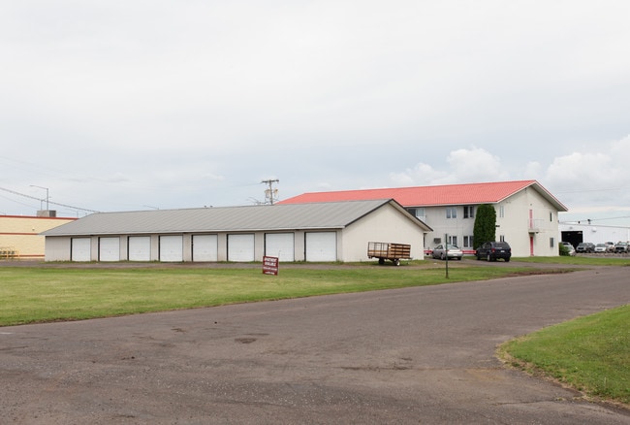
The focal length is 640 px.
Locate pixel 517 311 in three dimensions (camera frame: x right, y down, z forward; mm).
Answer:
(5710, 2807, 18047)

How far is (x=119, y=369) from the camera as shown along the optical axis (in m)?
9.64

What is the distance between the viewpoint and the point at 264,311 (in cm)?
1873

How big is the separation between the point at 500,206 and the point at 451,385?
58717mm

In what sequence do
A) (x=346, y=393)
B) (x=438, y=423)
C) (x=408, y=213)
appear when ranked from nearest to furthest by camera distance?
(x=438, y=423) → (x=346, y=393) → (x=408, y=213)

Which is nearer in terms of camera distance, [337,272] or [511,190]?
[337,272]

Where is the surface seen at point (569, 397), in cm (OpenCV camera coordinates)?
(323, 234, 810)

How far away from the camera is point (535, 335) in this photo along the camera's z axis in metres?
13.2

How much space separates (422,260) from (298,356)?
145 ft

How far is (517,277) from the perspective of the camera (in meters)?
36.7

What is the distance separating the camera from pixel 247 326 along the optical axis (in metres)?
15.2

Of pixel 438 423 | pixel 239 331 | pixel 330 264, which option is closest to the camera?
pixel 438 423

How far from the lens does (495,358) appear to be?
10891mm

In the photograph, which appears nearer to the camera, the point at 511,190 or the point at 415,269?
the point at 415,269

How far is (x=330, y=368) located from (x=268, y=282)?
20116 mm

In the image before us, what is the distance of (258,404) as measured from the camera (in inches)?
299

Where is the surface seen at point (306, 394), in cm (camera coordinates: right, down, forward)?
(-10, 231, 813)

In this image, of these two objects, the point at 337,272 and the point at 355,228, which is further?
the point at 355,228

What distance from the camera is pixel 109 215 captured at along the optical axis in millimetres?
68062

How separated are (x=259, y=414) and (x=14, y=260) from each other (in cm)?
6925

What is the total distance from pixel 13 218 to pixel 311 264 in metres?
46.1

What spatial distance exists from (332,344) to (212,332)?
3.21 m

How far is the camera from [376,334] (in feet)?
45.2
